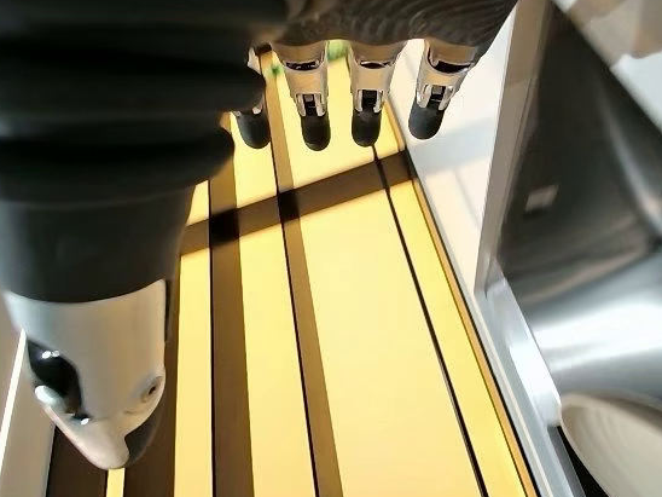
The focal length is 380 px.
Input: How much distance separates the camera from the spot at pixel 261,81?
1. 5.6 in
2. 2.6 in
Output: 2
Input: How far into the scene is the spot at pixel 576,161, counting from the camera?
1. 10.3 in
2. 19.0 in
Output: 1
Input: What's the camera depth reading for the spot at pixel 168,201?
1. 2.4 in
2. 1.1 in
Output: 1
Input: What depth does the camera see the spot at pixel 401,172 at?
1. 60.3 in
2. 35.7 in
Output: 2
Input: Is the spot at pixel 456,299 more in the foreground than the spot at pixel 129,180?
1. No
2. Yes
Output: 1
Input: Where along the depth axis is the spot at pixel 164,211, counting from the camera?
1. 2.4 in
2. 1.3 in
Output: 1
